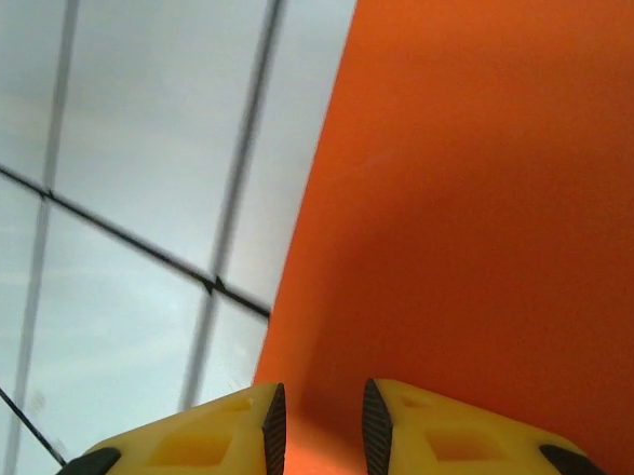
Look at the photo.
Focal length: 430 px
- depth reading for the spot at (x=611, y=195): 6.7 cm
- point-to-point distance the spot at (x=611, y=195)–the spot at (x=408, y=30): 4.8 cm
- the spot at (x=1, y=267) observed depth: 19.5 cm
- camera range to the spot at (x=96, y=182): 15.1 cm
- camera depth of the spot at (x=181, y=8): 12.5 cm
